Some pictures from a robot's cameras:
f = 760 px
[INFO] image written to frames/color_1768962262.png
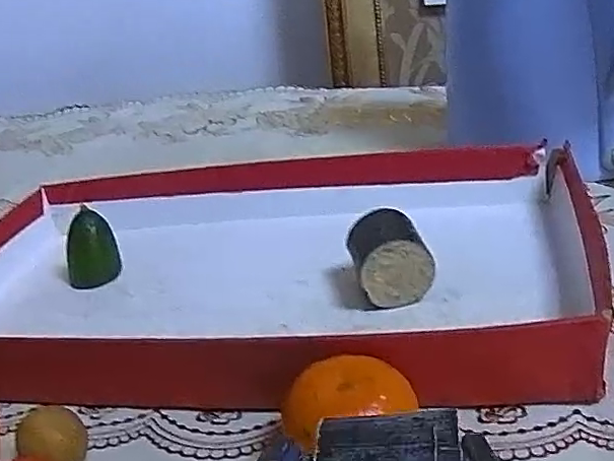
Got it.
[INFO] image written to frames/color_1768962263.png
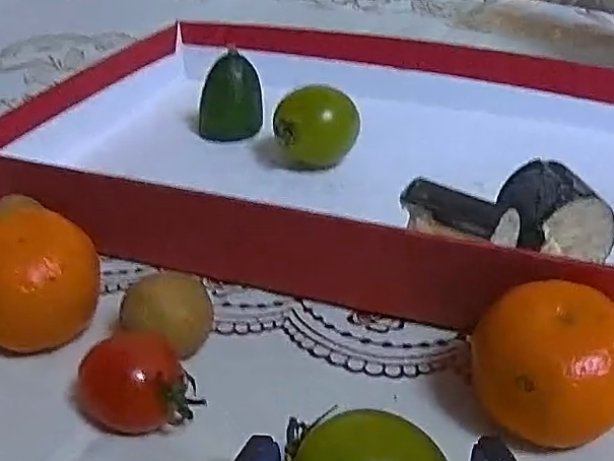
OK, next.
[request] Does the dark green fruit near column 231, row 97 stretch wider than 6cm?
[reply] No
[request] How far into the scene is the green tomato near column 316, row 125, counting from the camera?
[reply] About 30.0cm
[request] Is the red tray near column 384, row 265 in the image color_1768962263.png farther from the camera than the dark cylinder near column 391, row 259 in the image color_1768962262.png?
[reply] No
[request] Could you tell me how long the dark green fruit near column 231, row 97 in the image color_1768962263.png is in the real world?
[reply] About 4.3cm
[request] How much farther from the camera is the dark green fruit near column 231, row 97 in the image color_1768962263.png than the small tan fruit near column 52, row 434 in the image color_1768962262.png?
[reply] 8.7cm
